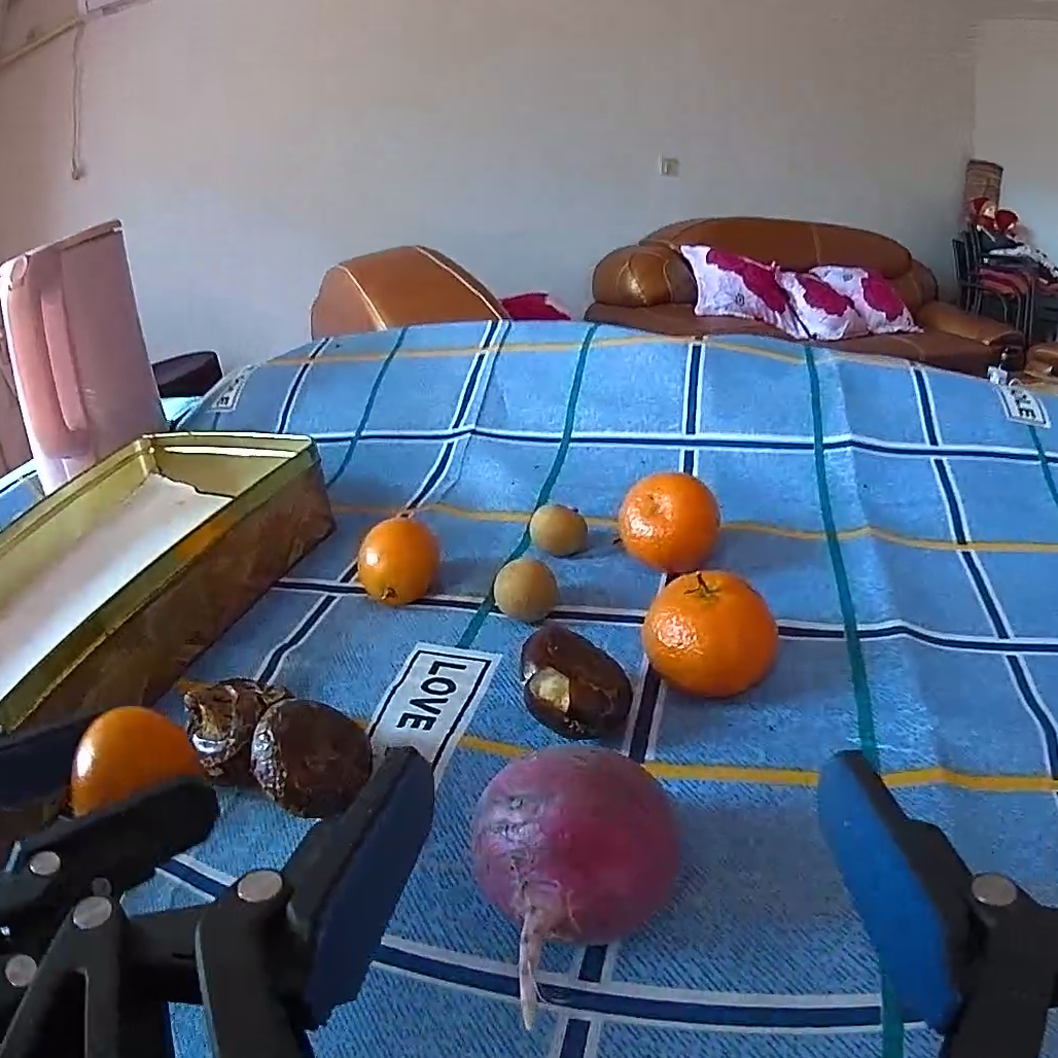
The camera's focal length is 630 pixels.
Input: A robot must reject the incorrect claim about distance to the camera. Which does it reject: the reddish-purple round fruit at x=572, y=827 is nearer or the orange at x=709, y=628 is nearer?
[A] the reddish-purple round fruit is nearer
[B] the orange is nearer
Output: [B] the orange is nearer
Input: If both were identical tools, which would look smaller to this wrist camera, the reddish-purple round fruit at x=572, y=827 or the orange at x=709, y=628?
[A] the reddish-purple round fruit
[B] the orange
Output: [B] the orange
